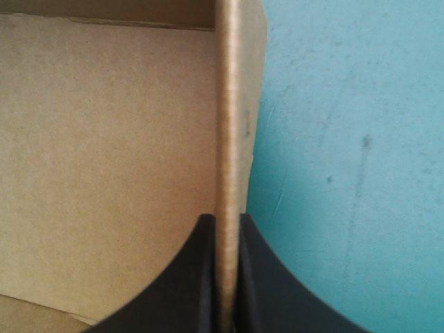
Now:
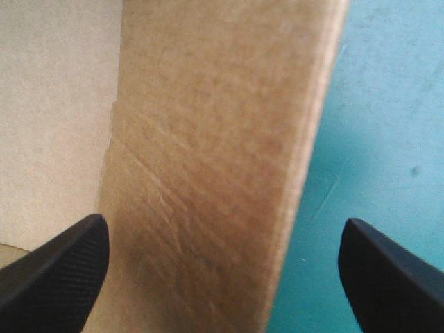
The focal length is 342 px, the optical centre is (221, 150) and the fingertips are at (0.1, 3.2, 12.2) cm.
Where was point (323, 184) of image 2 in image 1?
[274, 195]
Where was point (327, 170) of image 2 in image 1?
[275, 185]
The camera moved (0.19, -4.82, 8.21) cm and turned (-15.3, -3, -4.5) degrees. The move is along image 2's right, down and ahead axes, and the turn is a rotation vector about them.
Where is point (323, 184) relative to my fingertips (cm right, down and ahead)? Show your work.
Same point in image 1: (274, 195)
Lens distortion: small
Without the rotation = (274, 195) rotated by (15.3, 3, 4.5) degrees = (292, 108)
Parallax in y = 108 - 184 = -76 px
Pixels from centre = 108 - 150 = -42 px
Depth = (focal length · move down - pixels from centre · move ahead) / parallax = (342 · (-4.82) - (-42) · 8.21) / (-76) = (-1648.44 - (-344.82)) / (-76) = -1303.62 / (-76) = 17.2 cm
Right of the camera = (x - centre x) · depth / focal length = (323 - 221) · 17.2 / 342 = 5.1 cm
Down from the camera = (y - centre y) · depth / focal length = (184 - 150) · 17.2 / 342 = 1.7 cm
From the fingertips = (right, down, depth) - fingertips = (5.1, 1.7, 17.2) - (0.1, 3.2, 12.2) = (5.0, -1.5, 5.0) cm
Is that point where the fingertips would close? no
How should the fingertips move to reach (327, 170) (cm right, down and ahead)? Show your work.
Same point in image 1: (275, 185)
Lens distortion: small
Without the rotation = (275, 185) rotated by (15.3, 3, 4.5) degrees = (295, 98)
Parallax in y = 98 - 170 = -72 px
Pixels from centre = 98 - 150 = -52 px
Depth = (focal length · move down - pixels from centre · move ahead) / parallax = (342 · (-4.82) - (-52) · 8.21) / (-72) = (-1648.44 - (-426.92)) / (-72) = -1221.52 / (-72) = 17.0 cm
Right of the camera = (x - centre x) · depth / focal length = (327 - 221) · 17.0 / 342 = 5.3 cm
Down from the camera = (y - centre y) · depth / focal length = (170 - 150) · 17.0 / 342 = 1.0 cm
From the fingertips = (right, down, depth) - fingertips = (5.3, 1.0, 17.0) - (0.1, 3.2, 12.2) = (5.2, -2.2, 4.8) cm
Is that point where the fingertips would close? no
